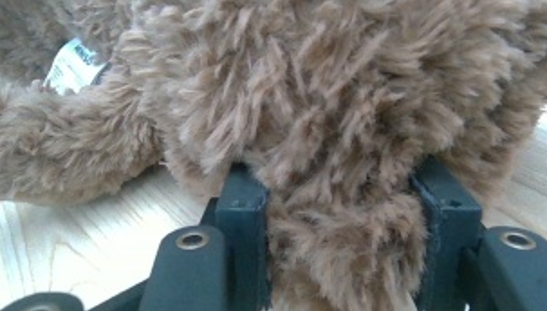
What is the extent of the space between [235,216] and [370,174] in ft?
0.093

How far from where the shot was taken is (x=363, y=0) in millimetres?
71

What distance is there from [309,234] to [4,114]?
0.469 ft

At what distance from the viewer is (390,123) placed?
7.7 cm

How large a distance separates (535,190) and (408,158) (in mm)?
87

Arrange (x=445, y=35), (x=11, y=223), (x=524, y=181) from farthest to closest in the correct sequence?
(x=11, y=223), (x=524, y=181), (x=445, y=35)

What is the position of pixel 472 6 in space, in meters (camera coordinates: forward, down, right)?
(0.070, -0.028, 0.037)

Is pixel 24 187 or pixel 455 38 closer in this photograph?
pixel 455 38

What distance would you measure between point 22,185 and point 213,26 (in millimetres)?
134

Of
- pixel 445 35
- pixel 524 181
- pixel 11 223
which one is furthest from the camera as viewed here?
pixel 11 223

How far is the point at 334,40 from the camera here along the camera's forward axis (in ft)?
0.239

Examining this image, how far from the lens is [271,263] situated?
82 millimetres

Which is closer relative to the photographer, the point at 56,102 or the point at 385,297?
the point at 385,297

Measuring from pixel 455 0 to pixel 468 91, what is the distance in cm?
1.7

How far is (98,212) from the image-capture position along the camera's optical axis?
18.1cm

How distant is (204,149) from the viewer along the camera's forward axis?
8.5 cm

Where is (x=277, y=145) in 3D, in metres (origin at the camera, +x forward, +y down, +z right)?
(0.080, -0.002, 0.001)

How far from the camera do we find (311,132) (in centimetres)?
7.6

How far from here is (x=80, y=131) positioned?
16.9cm

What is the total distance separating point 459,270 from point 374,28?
0.161 feet

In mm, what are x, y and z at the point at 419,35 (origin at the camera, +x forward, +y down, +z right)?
(71, -22, 27)

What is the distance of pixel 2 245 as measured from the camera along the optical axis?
0.183 meters

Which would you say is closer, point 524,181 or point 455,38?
point 455,38
